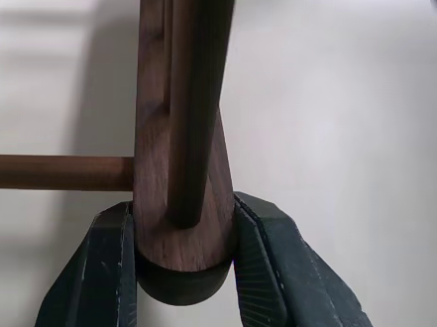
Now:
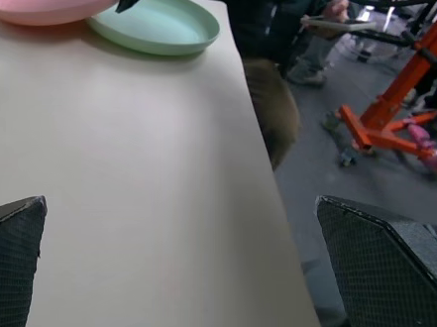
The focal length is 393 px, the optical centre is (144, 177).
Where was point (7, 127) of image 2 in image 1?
[31, 67]
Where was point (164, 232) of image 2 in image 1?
[333, 229]
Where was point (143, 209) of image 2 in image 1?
[281, 186]
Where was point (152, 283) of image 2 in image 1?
out of view
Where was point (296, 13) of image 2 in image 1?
out of view
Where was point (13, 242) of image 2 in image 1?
on the gripper
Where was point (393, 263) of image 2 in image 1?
on the gripper
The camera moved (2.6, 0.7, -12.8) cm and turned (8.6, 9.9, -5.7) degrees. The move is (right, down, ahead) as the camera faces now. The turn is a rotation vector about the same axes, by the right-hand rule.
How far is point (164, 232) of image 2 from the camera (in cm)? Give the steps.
Match in image 1: (333, 229)
Lens distortion: small
With the camera's turn undone = (333, 229) rotated by (-8.6, -9.9, 5.7) degrees = (251, 300)
Parallax in x = 251 - 164 = 87 px
Pixels from centre = 251 - 144 = 107 px
Depth = (focal length * move right - pixels from centre * move ahead) / parallax = (393 * 2.6 - 107 * (-12.8)) / 87 = (1021.8 - (-1369.6)) / 87 = 2391.4 / 87 = 27.5 cm
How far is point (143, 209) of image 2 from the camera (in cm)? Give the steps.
Match in image 1: (281, 186)
Lens distortion: small
With the camera's turn undone = (281, 186) rotated by (-8.6, -9.9, 5.7) degrees = (206, 254)
Parallax in x = 206 - 143 = 63 px
Pixels from centre = 206 - 144 = 62 px
Depth = (focal length * move right - pixels from centre * move ahead) / parallax = (393 * 2.6 - 62 * (-12.8)) / 63 = (1021.8 - (-793.6)) / 63 = 1815.4 / 63 = 28.8 cm
